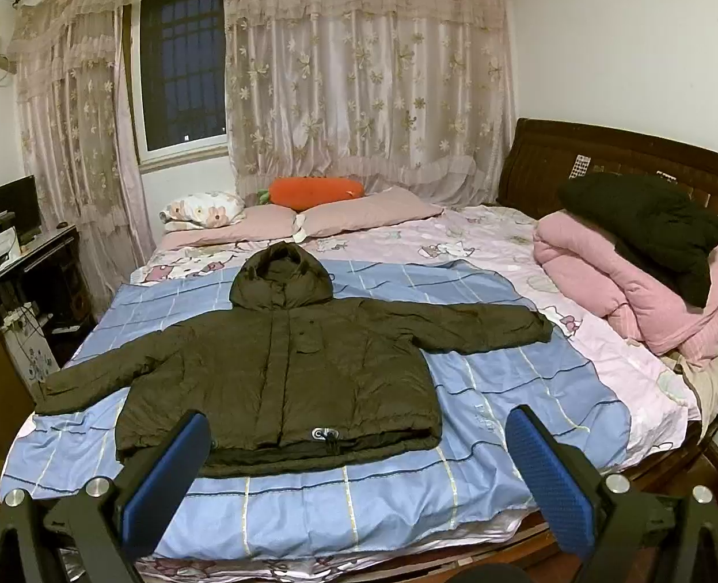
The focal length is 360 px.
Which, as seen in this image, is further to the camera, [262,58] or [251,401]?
[262,58]

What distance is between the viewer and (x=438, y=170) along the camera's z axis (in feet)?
6.356

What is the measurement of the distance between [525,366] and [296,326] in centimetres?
54.6

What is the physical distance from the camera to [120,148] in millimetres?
1521

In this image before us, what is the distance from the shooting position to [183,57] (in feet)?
4.947

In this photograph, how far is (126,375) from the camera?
25.14 inches

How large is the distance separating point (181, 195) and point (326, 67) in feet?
3.474

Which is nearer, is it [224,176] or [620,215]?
[620,215]

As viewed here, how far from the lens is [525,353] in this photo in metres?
0.742

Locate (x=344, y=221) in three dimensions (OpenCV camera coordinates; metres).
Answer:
(-0.065, -0.320, 1.597)

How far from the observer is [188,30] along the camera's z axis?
1.433 meters

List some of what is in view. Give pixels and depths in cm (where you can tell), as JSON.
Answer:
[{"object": "wooden headboard", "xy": [652, 165]}, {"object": "folded pink quilt", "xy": [641, 292], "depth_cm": 68.5}, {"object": "black garment", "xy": [646, 234], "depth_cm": 65.9}]

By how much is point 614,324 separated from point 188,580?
1134mm

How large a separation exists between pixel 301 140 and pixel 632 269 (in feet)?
5.352

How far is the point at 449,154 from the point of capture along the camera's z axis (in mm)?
1917

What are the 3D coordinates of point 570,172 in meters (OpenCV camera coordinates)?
(1.053, -0.608, 1.483)

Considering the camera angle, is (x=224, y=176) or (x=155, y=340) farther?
(x=224, y=176)

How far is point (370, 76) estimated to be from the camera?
1663mm
